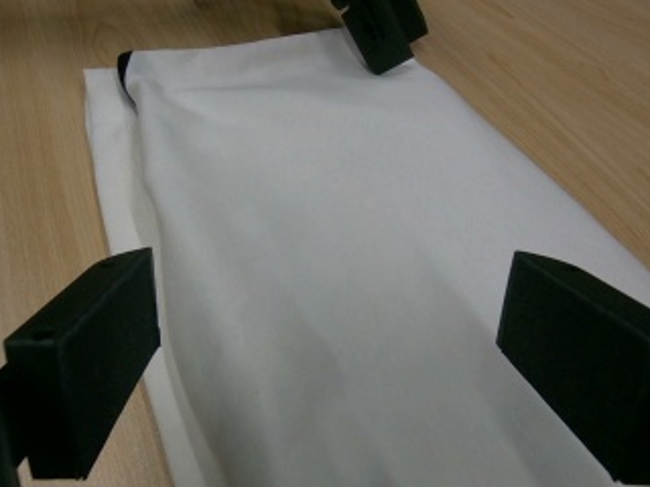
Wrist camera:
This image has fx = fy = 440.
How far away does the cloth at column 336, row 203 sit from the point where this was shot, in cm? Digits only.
19.9
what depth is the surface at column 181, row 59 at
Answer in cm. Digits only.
24.6
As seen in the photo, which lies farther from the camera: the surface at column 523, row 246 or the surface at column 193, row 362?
surface at column 523, row 246
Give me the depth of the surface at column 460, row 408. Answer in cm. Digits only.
15.1
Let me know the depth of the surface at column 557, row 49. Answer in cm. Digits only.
31.7
